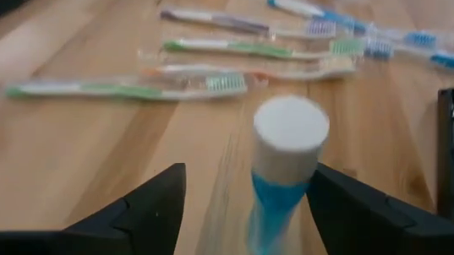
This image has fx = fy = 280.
the white cap @ 290,118 relative offset (hand frame) (cm; positive means left and up and forward)	-1.0, 2.8, -1.8
forward reach from the gripper tips to the toothbrush @ 344,46 (cm)	17.4
the toothbrush @ 344,46 lateral side relative to the gripper	right
